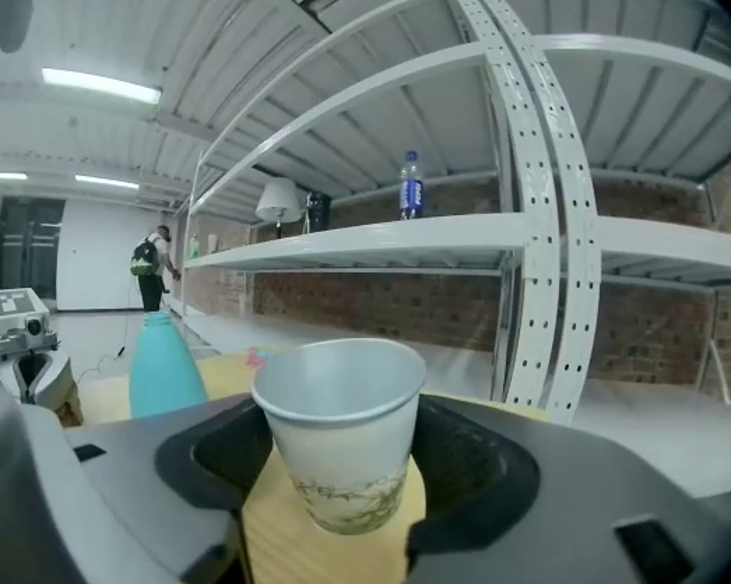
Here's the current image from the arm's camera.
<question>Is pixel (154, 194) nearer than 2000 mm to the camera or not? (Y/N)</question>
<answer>N</answer>
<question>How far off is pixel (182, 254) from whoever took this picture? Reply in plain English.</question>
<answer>Depth: 3627 mm.</answer>
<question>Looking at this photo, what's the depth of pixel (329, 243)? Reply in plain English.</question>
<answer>Somewhere near 465 mm.</answer>
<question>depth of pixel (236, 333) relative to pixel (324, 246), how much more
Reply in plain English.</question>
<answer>by 572 mm</answer>
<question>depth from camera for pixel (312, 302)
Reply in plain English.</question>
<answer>Roughly 1418 mm from the viewpoint.</answer>
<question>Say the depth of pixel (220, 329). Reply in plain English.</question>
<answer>I'd estimate 1103 mm.</answer>
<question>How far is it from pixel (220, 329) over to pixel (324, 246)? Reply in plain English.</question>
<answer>I'd say 1060 mm.</answer>
